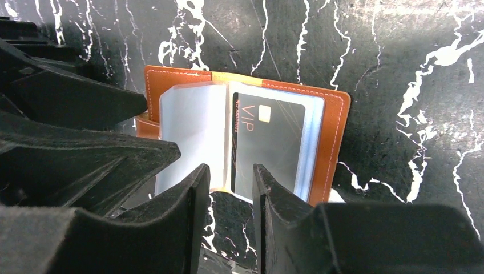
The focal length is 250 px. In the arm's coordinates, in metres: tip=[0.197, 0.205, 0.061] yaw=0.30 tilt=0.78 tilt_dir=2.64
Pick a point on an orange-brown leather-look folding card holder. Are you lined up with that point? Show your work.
Orange-brown leather-look folding card holder: pixel (164, 77)
Where the gripper would land if it went straight down: (263, 147)
Error right in the picture ~ -0.081 m
Error up in the picture ~ 0.048 m
Picture right, in the arm's axes = (cos(yaw), sin(yaw)) = (cos(0.30), sin(0.30)) = (0.955, 0.296)
Picture up, in the arm's axes = (-sin(yaw), cos(yaw)) = (-0.296, 0.955)
Move = error right * picture right + error up * picture up = -0.081 * (0.955, 0.296) + 0.048 * (-0.296, 0.955) = (-0.092, 0.022) m
Target = tip + move = (0.197, 0.205) + (-0.092, 0.022) = (0.105, 0.227) m
Distance to move = sqrt((-0.092)**2 + 0.022**2) = 0.095 m
Lined up (within 0.02 m)? 0.095 >= 0.02, so no
